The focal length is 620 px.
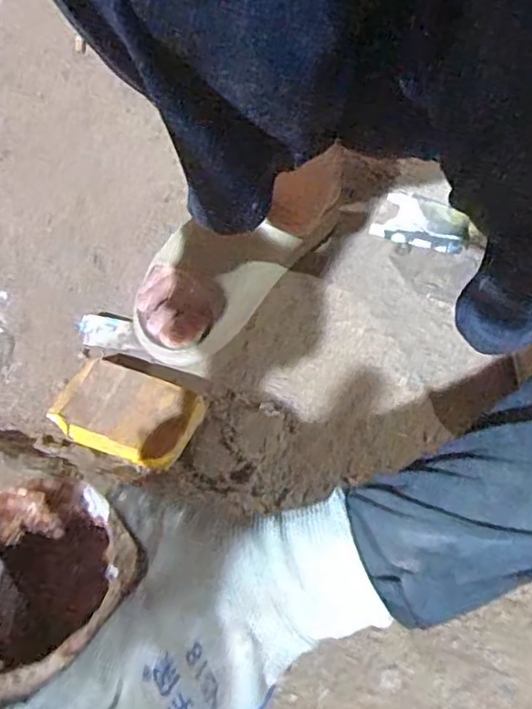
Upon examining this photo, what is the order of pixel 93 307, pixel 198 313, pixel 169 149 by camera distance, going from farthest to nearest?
pixel 169 149 → pixel 93 307 → pixel 198 313

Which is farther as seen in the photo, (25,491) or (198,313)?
(198,313)

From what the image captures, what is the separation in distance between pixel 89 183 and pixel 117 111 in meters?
0.11

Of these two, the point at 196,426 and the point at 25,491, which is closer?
the point at 25,491

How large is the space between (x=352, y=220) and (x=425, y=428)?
22.6 cm

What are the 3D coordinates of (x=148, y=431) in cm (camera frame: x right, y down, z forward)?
(-8.1, 5.3, 42.5)

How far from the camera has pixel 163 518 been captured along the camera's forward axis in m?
0.29

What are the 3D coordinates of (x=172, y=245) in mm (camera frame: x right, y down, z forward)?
(-77, -89, 501)

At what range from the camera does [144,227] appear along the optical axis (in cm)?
56.7

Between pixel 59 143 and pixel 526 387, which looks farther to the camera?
pixel 59 143

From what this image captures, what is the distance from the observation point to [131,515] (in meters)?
0.30

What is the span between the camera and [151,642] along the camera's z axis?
0.24m

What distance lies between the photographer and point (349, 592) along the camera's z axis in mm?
262

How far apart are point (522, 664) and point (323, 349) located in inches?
9.79

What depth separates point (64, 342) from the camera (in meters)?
0.50

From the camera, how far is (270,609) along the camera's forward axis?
0.840 feet

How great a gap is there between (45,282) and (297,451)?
0.26m

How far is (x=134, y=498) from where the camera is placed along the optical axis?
0.31 m

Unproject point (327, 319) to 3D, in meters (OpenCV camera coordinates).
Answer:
(0.051, -0.029, 0.513)

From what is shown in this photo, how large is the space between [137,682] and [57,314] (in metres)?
0.33

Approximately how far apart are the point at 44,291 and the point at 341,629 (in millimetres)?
372

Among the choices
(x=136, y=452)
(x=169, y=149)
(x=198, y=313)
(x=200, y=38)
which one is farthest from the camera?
(x=169, y=149)

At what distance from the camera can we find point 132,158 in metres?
0.62
